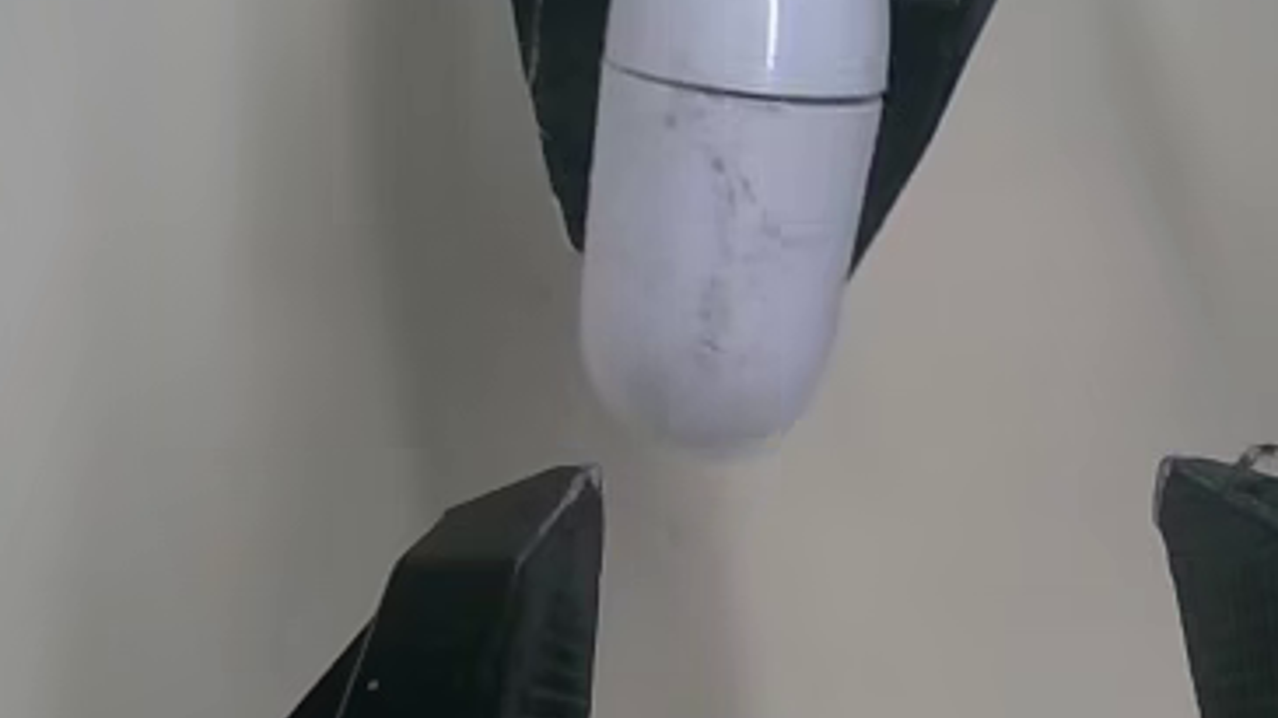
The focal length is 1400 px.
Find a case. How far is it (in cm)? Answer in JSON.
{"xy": [730, 166], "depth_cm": 9.6}
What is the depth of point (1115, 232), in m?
0.23
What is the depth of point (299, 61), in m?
0.23
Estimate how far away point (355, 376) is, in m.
0.21
